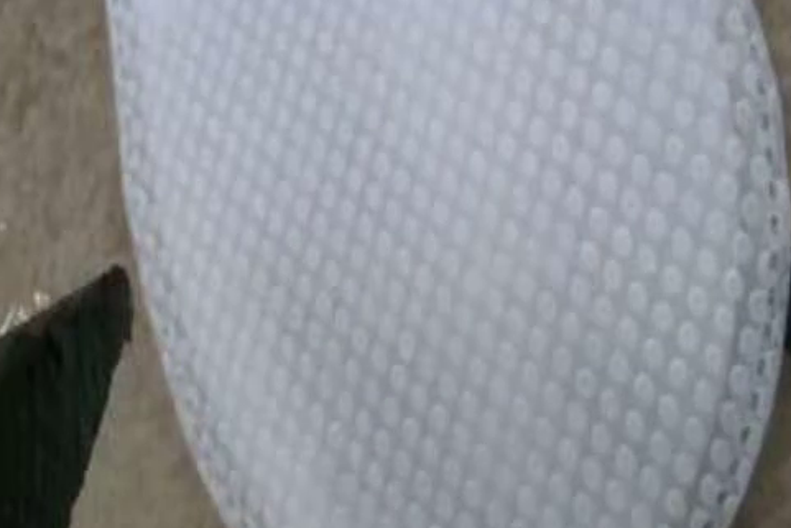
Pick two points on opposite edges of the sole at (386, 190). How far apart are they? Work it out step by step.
Actual size ≈ 11.6 cm
Opposite edges: (129, 217), (784, 149)
Apparent size = √((784 - 129)² + (217 - 149)²) = 659 px
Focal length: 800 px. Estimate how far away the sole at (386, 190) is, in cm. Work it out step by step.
Depth = focal length × actual size / apparent size = 800 × 11.6 / 659 = 14.1 cm
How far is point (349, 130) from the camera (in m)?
0.141
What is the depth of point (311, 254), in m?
0.143
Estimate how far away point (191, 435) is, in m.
0.149
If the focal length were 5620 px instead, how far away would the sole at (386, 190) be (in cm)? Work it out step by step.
Depth = focal length × actual size / apparent size = 5620 × 11.6 / 659 = 98.9 cm
